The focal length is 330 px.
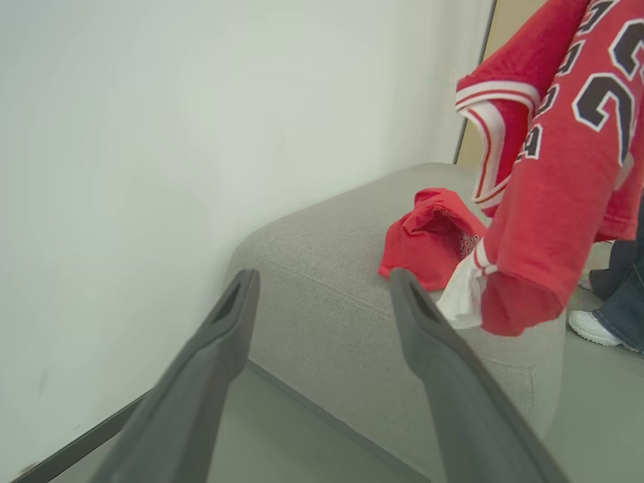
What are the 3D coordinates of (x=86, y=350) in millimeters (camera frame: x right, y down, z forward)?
(-371, 173, 519)

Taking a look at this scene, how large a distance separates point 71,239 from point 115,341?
202 mm

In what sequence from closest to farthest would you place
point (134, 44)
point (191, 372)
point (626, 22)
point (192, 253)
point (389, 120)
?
1. point (191, 372)
2. point (626, 22)
3. point (134, 44)
4. point (192, 253)
5. point (389, 120)

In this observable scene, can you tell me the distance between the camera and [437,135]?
5.024ft

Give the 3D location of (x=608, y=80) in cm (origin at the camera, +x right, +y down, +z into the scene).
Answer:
(18.6, -10.5, 19.5)

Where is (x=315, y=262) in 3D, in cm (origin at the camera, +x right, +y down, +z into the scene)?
(-0.8, 3.5, 54.4)

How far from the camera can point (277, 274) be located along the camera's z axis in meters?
0.56

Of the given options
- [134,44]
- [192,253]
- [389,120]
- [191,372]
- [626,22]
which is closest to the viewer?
[191,372]

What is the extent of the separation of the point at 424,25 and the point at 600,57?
1.07 m

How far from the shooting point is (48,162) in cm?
39.5

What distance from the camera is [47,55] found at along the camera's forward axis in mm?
353

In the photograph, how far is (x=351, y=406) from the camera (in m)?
0.51

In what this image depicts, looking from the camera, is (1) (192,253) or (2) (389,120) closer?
(1) (192,253)

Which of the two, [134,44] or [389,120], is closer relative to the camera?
[134,44]

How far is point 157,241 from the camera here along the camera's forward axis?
1.818 ft

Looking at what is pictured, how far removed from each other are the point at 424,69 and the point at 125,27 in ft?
3.46

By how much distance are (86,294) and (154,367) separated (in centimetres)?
23.0

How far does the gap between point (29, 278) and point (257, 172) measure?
40.7 centimetres

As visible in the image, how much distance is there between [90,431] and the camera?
571mm

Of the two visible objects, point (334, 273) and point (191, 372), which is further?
point (334, 273)

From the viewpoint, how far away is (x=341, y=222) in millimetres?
649

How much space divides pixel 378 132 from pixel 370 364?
789 millimetres

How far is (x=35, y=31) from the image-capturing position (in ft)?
1.09
